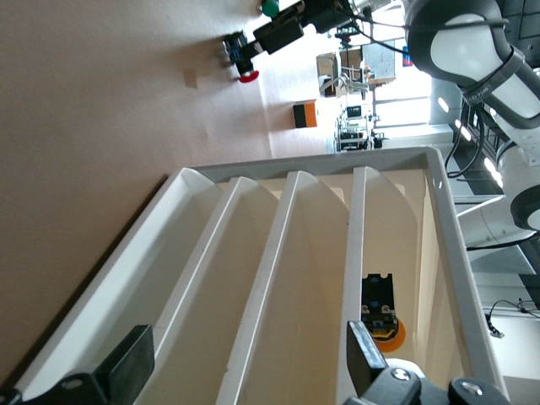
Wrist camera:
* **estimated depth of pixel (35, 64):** 234 mm
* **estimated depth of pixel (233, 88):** 556 mm
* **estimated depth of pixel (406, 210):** 326 mm
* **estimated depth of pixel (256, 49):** 554 mm
